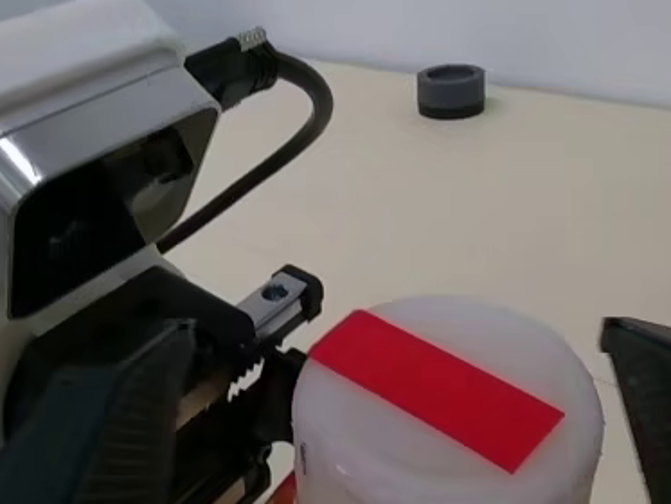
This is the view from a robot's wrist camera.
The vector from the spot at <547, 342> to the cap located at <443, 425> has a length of 2.4 centimetres.
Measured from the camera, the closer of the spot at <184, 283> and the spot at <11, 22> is the spot at <11, 22>.
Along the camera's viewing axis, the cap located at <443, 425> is 9.9 centimetres out.
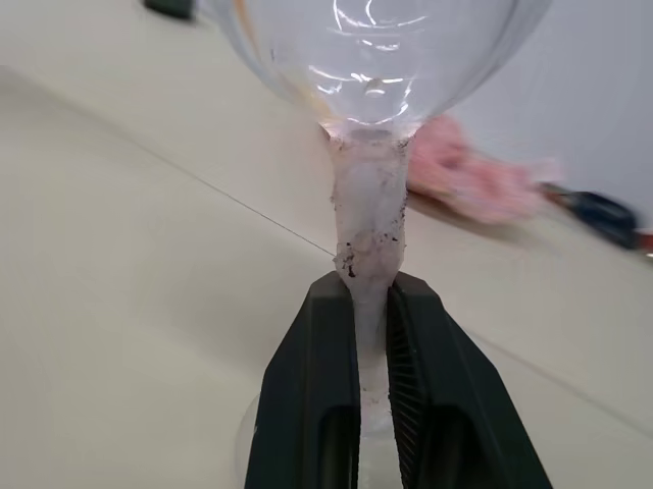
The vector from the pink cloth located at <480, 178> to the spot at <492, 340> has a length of 14.9 centimetres.
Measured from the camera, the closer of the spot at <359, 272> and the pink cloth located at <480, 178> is the spot at <359, 272>.
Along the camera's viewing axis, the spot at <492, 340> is 20.1 centimetres out.
